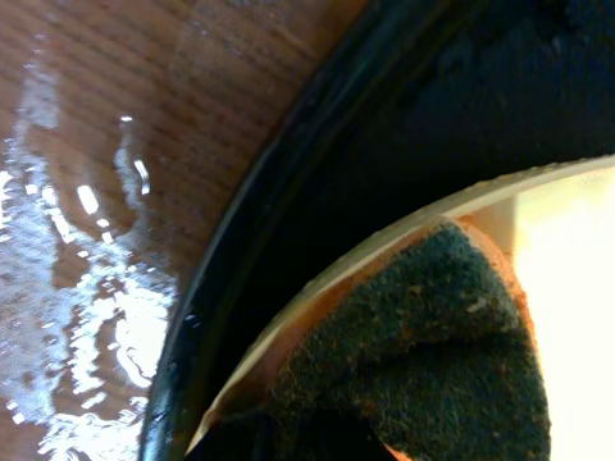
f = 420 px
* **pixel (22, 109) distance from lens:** 7.2 cm.
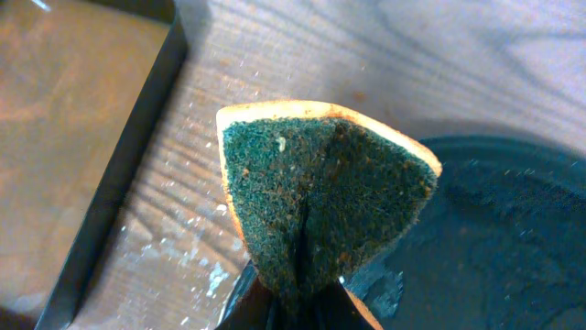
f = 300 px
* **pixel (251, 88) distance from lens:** 24.3 cm.
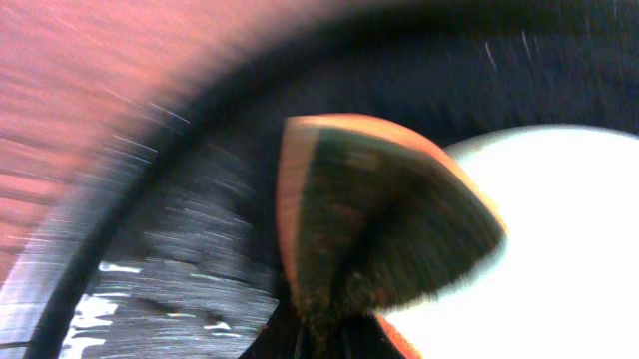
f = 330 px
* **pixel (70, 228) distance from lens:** 12.2 cm.
